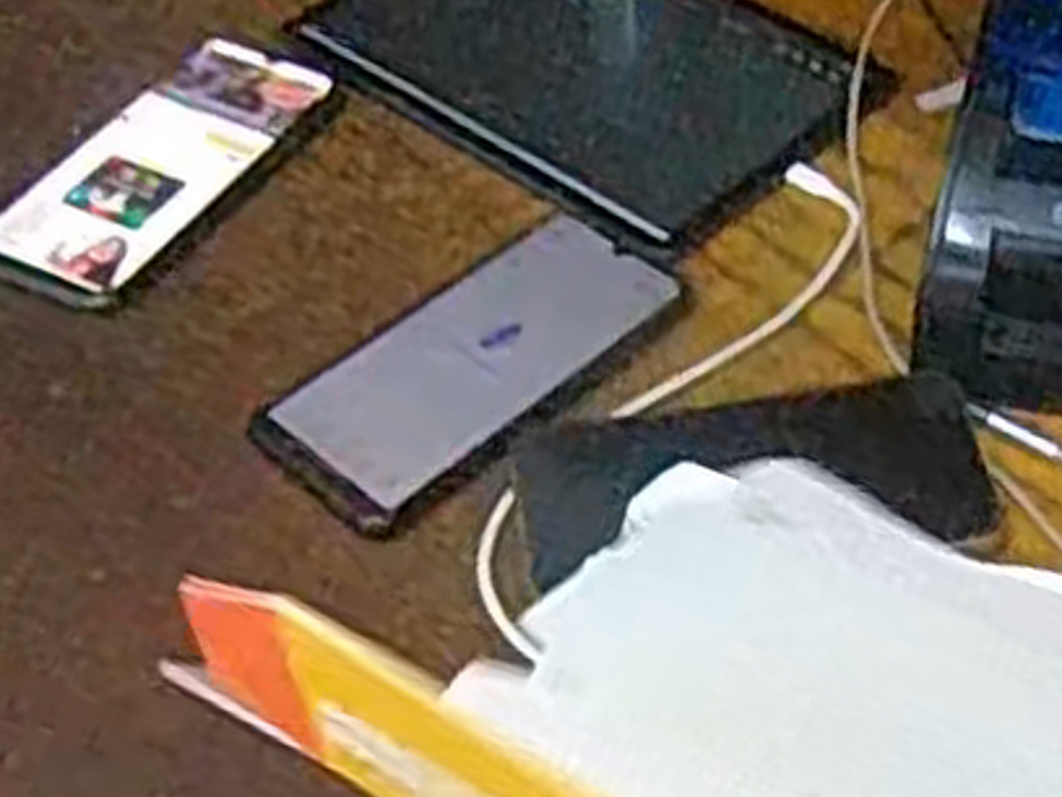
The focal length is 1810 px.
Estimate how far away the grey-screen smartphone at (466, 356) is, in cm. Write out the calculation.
Opposite edges: (313, 496), (640, 254)
Physical size across the view ≈ 16.0 cm
Size in the image = √((640 - 313)² + (496 - 254)²) = 407 px
Distance = focal length · physical size / size in the image = 1810 · 16.0 / 407 = 71.2 cm
